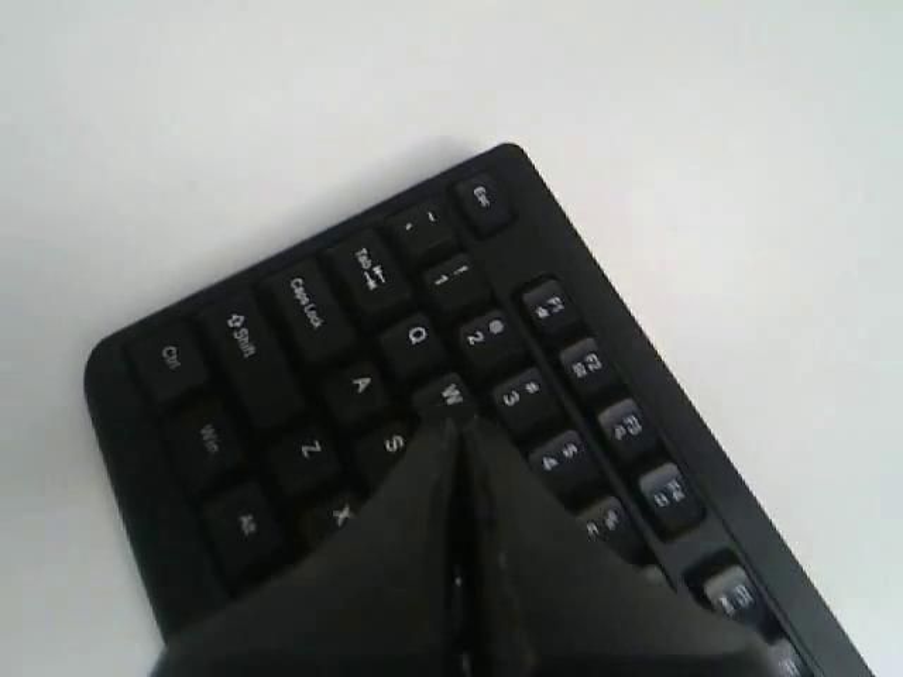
Operator: With a tolerance of 2 centimetres, is the gripper pointed at the keyboard near x=312, y=325?
Robot: No
Operator: Along the approach direction, how far is the keyboard near x=312, y=325 past the fingertips?
Robot: Approx. 7.3 centimetres
